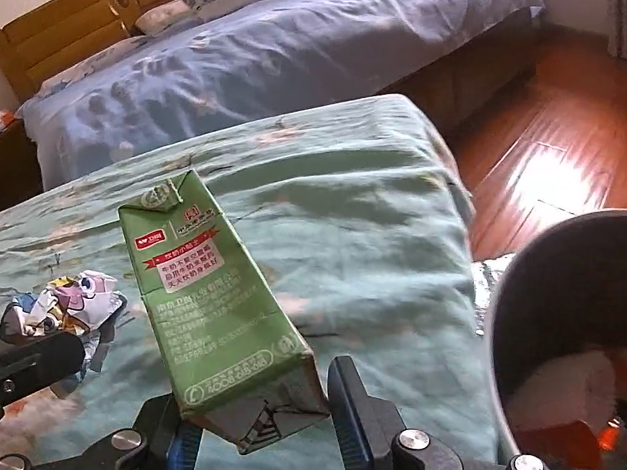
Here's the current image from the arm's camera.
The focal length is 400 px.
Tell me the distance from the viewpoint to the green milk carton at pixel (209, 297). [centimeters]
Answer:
The camera is 10.3 cm from the green milk carton at pixel (209, 297).
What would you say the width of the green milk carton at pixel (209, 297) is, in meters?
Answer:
It's about 0.031 m across.
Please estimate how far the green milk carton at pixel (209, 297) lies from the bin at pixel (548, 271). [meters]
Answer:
Looks like 0.203 m.
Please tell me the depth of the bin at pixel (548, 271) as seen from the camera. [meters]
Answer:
Estimated at 0.193 m.
